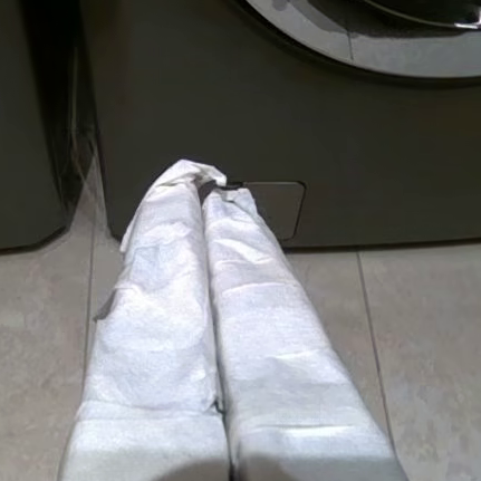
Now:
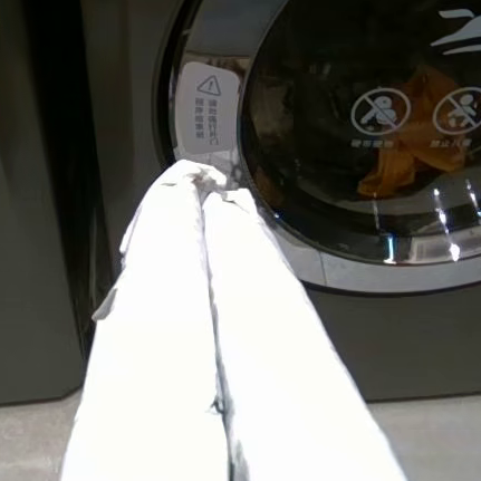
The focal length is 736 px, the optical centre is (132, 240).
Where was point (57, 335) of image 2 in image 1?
[25, 165]
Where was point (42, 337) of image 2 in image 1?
[6, 161]
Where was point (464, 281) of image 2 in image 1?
out of view
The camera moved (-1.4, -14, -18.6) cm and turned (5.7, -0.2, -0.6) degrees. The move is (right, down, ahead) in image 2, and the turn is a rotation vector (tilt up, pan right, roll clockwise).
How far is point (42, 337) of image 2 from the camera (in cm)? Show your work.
In image 1: (6, 161)
Lens distortion: small
With the camera's turn undone = (6, 161) rotated by (-5.7, 0.2, 0.6) degrees = (10, 233)
Shift in y = 233 - 337 = -104 px
Pixels from centre = 233 - 240 = -7 px
Depth = (focal length * move down - pixels from centre * move ahead) / shift = (736 * (-14) - (-7) * (-18.6)) / (-104) = (-10304 - 130.2) / (-104) = -10434.2 / (-104) = 100.3 cm
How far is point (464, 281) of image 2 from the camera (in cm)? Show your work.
In image 1: out of view, so can't triangulate
Estimated depth ~ 86.4 cm
